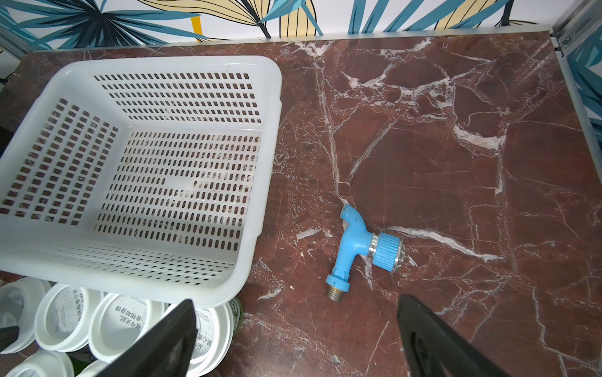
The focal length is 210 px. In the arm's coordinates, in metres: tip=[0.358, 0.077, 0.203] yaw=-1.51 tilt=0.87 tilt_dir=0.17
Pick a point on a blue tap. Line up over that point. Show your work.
Blue tap: pixel (355, 248)
Going straight down, the gripper lands at: (315, 290)
Gap right in the picture ≈ 0.051 m
Gap up in the picture ≈ 0.045 m
Picture right, in the arm's axes = (cos(yaw), sin(yaw)) = (cos(-1.51), sin(-1.51)) = (0.061, -0.998)
Picture up, in the arm's axes = (-sin(yaw), cos(yaw)) = (0.998, 0.061)
Move = gap right × picture right + gap up × picture up = 0.051 × (0.061, -0.998) + 0.045 × (0.998, 0.061) = (0.048, -0.048) m
Goal = tip + move = (0.358, 0.077) + (0.048, -0.048) = (0.406, 0.029) m
Length of the move = √(0.048² + (-0.048)²) = 0.068 m
Lined up before the move (within 0.02 m)? 0.068 ≥ 0.02, so no
